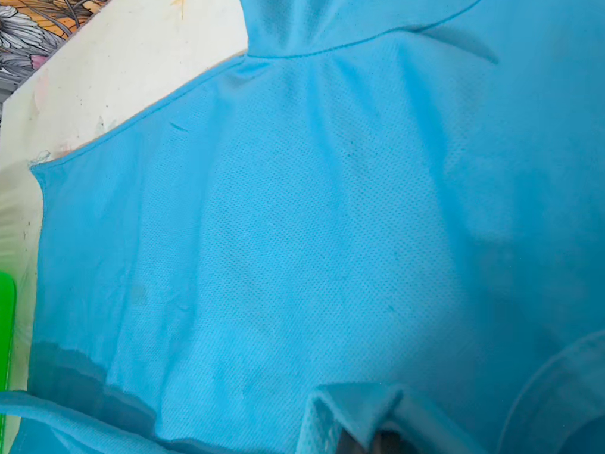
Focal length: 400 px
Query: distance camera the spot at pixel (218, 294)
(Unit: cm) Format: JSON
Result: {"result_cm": 22.2}
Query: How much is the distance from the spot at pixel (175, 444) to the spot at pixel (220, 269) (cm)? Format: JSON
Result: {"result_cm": 9.9}
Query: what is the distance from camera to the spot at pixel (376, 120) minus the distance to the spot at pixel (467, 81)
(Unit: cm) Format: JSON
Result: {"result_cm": 3.1}
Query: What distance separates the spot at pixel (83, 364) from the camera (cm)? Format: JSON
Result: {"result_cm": 36.5}
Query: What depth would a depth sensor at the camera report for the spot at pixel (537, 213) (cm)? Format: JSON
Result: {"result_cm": 11.0}
